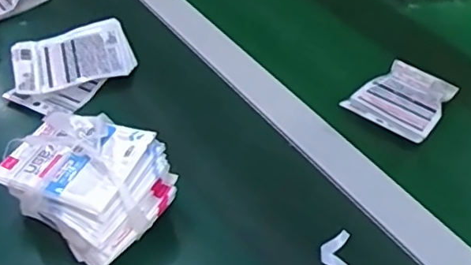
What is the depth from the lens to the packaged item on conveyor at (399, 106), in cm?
71.1
